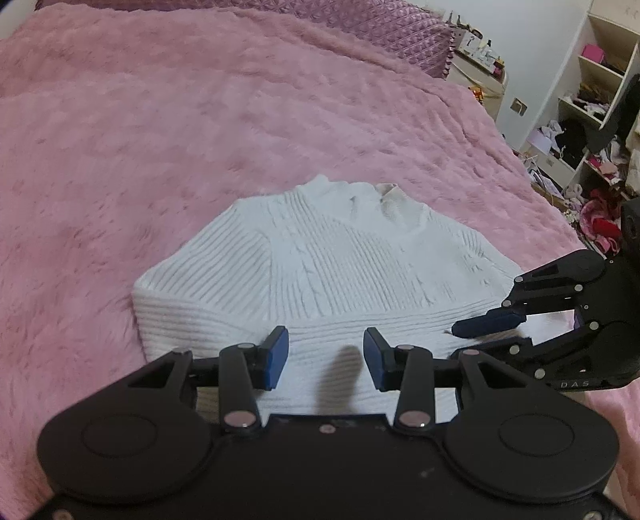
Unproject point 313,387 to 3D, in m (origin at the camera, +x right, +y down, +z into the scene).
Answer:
(-0.010, 0.071, 0.156)

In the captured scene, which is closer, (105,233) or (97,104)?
(105,233)

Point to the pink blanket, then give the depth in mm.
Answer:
[160,141], 281 mm

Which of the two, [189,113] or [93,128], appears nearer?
[93,128]

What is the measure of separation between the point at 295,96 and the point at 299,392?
0.65 m

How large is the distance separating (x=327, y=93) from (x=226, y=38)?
347mm

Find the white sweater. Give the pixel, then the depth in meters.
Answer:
(320, 263), 0.229 meters

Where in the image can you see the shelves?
(591,100)

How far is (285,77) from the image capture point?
65.6cm

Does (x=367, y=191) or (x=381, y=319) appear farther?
(x=367, y=191)

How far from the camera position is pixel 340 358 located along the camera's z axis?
0.571 feet

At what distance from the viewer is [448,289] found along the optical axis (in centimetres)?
26.7

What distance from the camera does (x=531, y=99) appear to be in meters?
1.62

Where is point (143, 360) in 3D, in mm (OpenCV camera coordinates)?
(-97, 51, 126)

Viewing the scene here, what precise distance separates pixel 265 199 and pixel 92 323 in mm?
177

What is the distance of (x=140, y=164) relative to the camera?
0.24m

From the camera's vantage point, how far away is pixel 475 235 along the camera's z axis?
1.191 feet

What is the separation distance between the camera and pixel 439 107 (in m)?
0.87

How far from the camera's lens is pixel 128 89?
0.38 m

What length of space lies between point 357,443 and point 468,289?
26.6 centimetres
